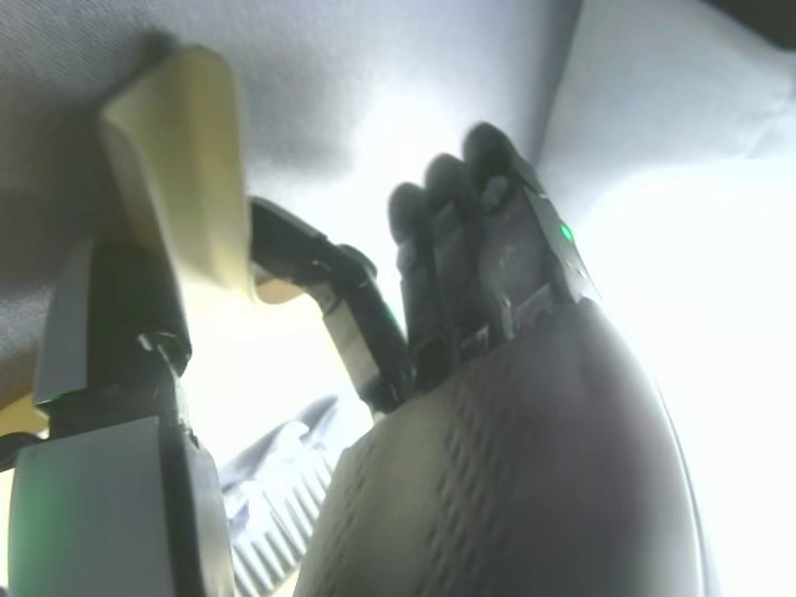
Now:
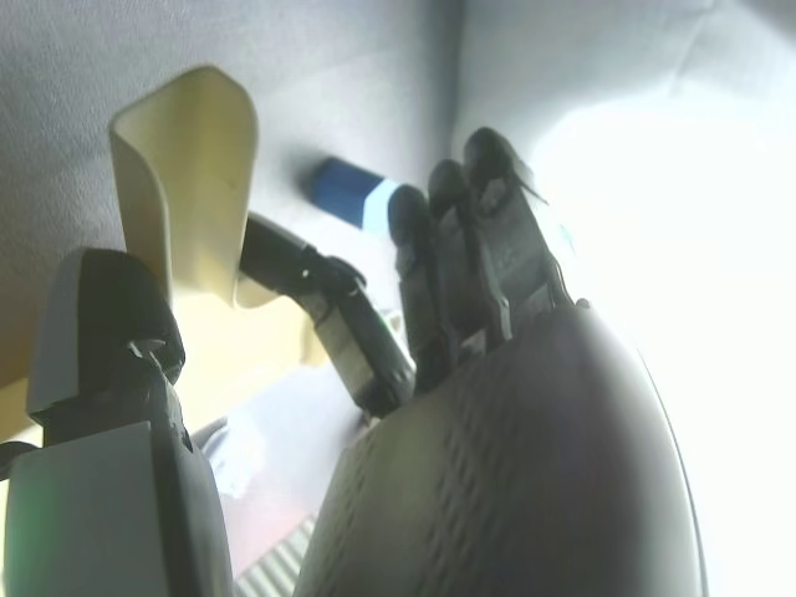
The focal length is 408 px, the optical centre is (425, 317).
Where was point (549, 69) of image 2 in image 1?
[630, 139]
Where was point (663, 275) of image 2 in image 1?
[712, 321]
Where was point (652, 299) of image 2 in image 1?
[699, 340]
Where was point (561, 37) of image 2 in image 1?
[645, 116]
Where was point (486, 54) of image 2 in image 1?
[574, 119]
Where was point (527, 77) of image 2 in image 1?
[610, 143]
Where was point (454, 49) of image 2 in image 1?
[546, 113]
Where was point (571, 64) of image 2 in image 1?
[651, 138]
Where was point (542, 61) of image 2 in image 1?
[625, 132]
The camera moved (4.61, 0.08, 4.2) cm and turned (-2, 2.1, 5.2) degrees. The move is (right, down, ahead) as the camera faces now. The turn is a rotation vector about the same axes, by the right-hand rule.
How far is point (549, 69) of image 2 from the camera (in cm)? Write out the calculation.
Same point in image 1: (630, 139)
Lens distortion: small
Without the rotation = (630, 139) rotated by (2, -2.1, -5.2) degrees = (597, 108)
Parallax in x = 597 − 549 = 48 px
Pixels from centre = 597 − 425 = 172 px
Depth = (focal length × move right − pixels from centre × move ahead) / parallax = (408 × 4.61 − 172 × 4.2) / 48 = (1880.88 − 722.4) / 48 = 1158.48 / 48 = 24.1 cm
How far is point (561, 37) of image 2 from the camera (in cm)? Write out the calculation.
Same point in image 1: (645, 116)
Lens distortion: small
Without the rotation = (645, 116) rotated by (2, -2.1, -5.2) degrees = (610, 83)
Parallax in x = 610 − 561 = 49 px
Pixels from centre = 610 − 425 = 185 px
Depth = (focal length × move right − pixels from centre × move ahead) / parallax = (408 × 4.61 − 185 × 4.2) / 49 = (1880.88 − 777) / 49 = 1103.88 / 49 = 22.5 cm
